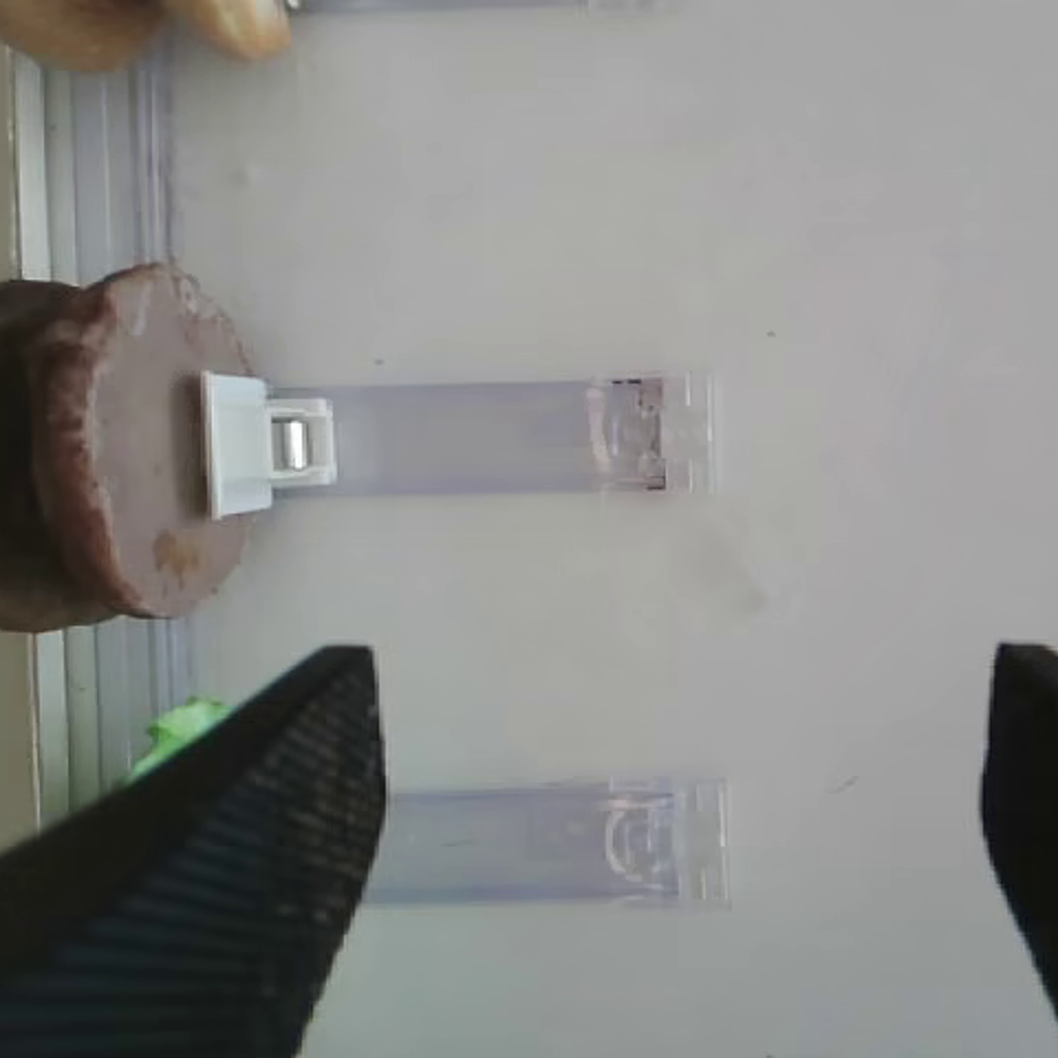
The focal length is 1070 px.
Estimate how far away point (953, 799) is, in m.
0.328
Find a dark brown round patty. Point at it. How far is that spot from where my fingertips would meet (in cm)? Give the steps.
Where the fingertips would meet: pixel (681, 714), depth ≈ 12.2 cm
Dark brown round patty: pixel (113, 369), depth ≈ 24.7 cm
Ahead = object depth - fingertip depth = 24.7 - 12.2 = 12.5 cm
Right of the fingertips ≈ -13.0 cm
Down from the fingertips ≈ -5.4 cm
Total distance = √(ahead² + right² + down²) = √(12.5² + (-13.0)² + (-5.4)²) = 18.8 cm
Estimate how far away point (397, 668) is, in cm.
33.1
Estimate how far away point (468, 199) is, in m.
0.326
